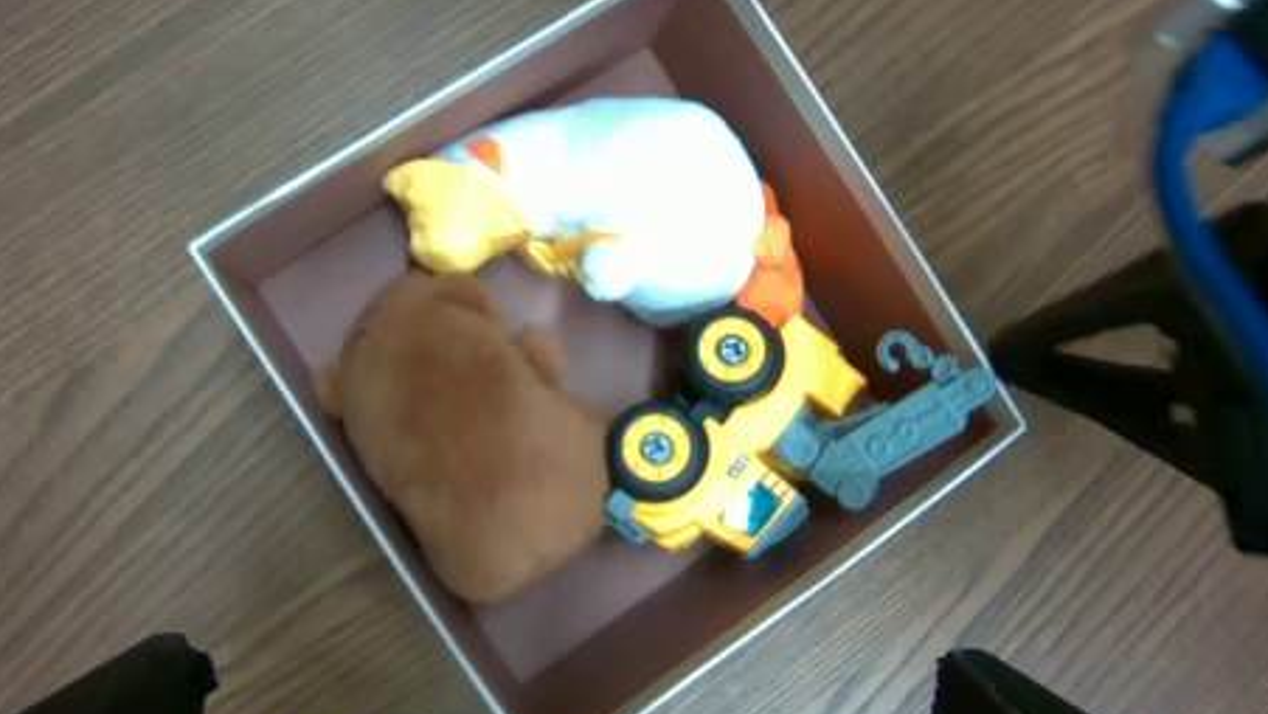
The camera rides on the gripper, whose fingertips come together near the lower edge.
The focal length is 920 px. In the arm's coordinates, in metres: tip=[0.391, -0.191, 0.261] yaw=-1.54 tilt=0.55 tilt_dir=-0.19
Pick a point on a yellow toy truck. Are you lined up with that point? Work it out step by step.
Yellow toy truck: pixel (709, 453)
Where the gripper would land: (484, 512)
Offset right in the image ≈ 0.077 m
Offset up in the image ≈ 0.019 m
Image right, in the arm's axes = (cos(yaw), sin(yaw)) = (cos(-1.54), sin(-1.54)) = (0.031, -1.000)
Image up, in the arm's axes = (-sin(yaw), cos(yaw)) = (1.000, 0.031)
Move = offset right × image right + offset up × image up = 0.077 × (0.031, -1.000) + 0.019 × (1.000, 0.031) = (0.021, -0.076) m
New position = tip + move = (0.391, -0.191) + (0.021, -0.076) = (0.412, -0.267) m
Distance to move = √(0.021² + (-0.076)²) = 0.079 m
Lined up (within 0.02 m)? 0.079 ≥ 0.02, so no
